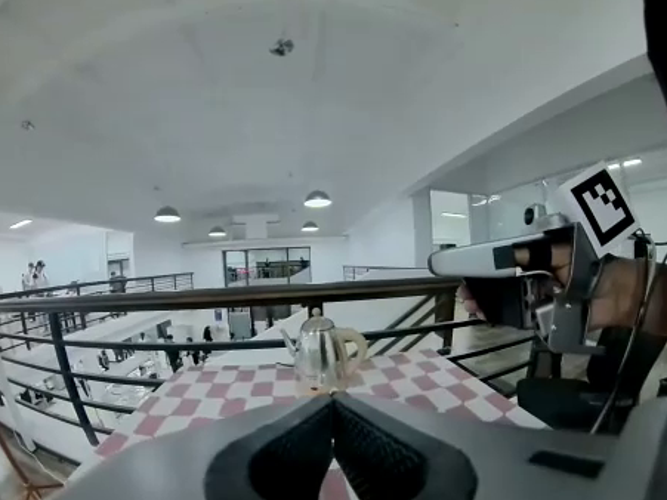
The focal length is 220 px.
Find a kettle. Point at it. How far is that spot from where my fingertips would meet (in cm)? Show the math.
Where the fingertips would meet: at (341, 382), depth ≈ 11.0 cm
Kettle: at (324, 364), depth ≈ 58.2 cm
Ahead = object depth − fingertip depth = 58.2 − 11.0 = 47.2 cm
Right of the fingertips ≈ -1.1 cm
Down from the fingertips ≈ 17.6 cm
Total distance = √(ahead² + right² + down²) = √(47.2² + (-1.1)² + 17.6²) = 50.4 cm
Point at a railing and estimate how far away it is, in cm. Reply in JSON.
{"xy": [435, 290], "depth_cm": 92.9}
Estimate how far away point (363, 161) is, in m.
4.470
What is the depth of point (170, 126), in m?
2.808
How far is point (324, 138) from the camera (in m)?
3.736
